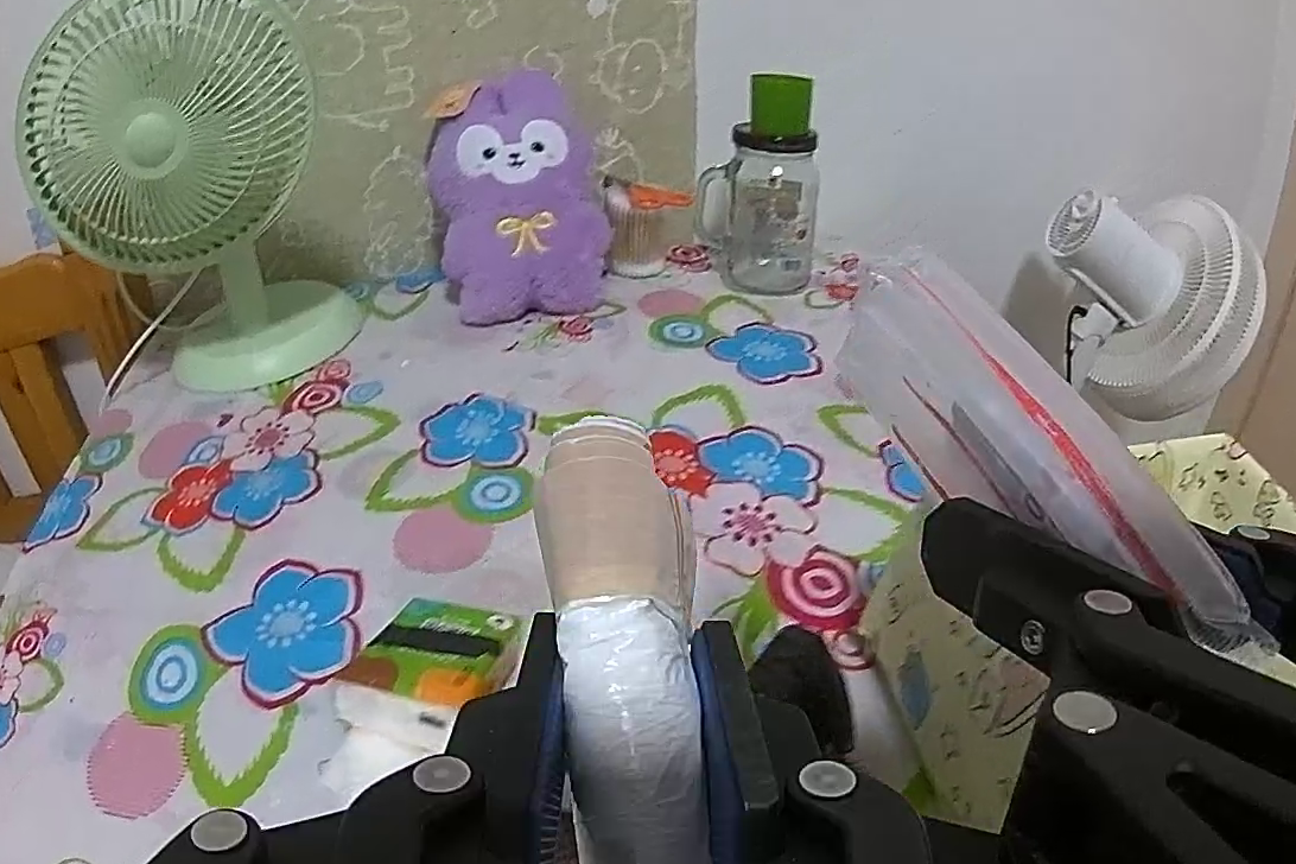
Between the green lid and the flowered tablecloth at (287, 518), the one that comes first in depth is the flowered tablecloth.
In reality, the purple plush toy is 13.6 cm wide.
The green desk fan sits 36.2 cm from the camera.
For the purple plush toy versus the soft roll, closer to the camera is the soft roll.
